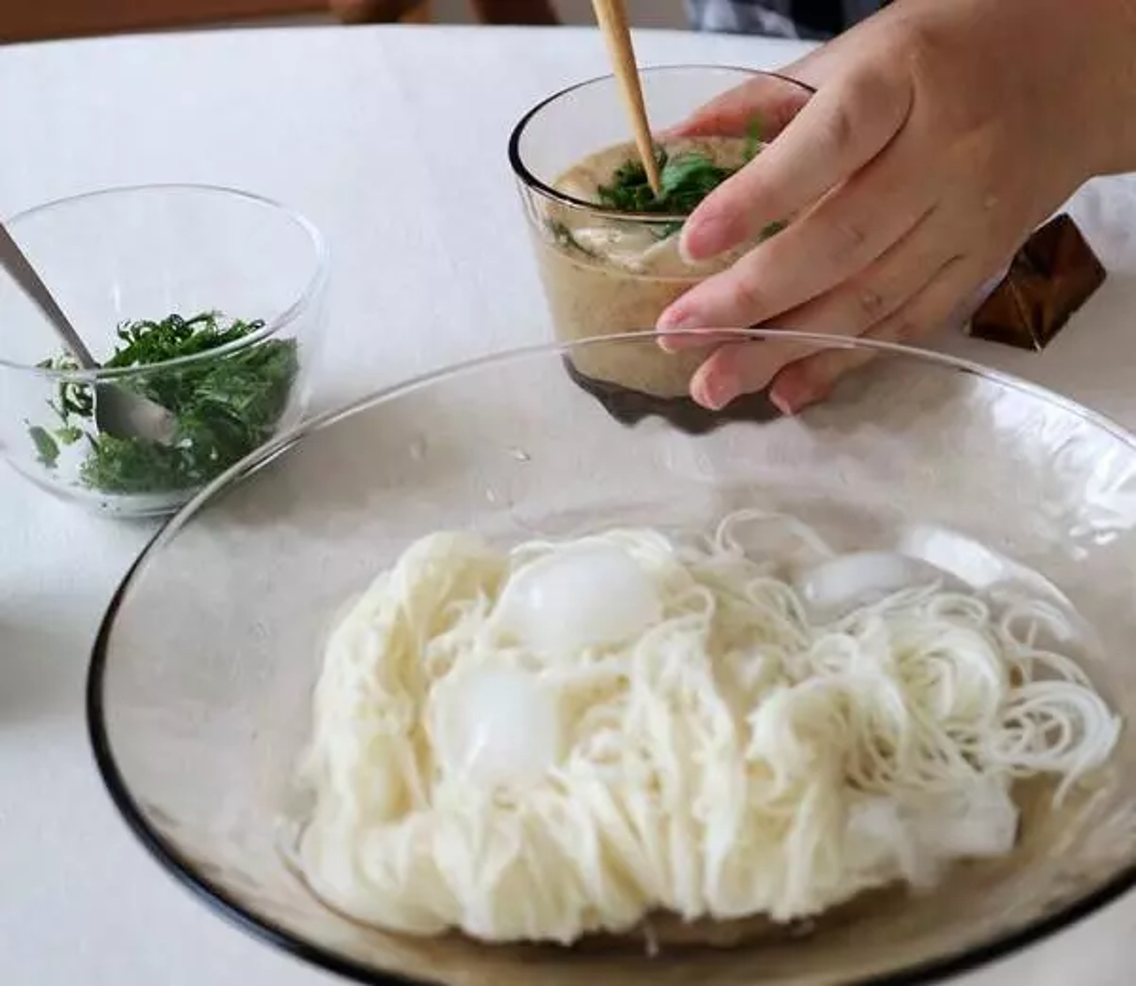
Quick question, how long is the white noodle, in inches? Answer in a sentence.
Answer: The length of the white noodle is about 7.3 inches.
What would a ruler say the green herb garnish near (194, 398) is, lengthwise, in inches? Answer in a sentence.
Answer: The longest measurement of the green herb garnish near (194, 398) is around 3.0 inches.
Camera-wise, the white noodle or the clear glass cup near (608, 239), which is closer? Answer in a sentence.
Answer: Comparing the white noodle and the clear glass cup near (608, 239), the smaller distance from the camera belongs to the white noodle.
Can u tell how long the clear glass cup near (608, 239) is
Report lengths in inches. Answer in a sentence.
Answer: The physical length of the clear glass cup near (608, 239) comes to roughly 3.5 inches.
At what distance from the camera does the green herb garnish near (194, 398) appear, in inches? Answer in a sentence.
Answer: The green herb garnish near (194, 398) lies at roughly 26.8 inches from the camera.
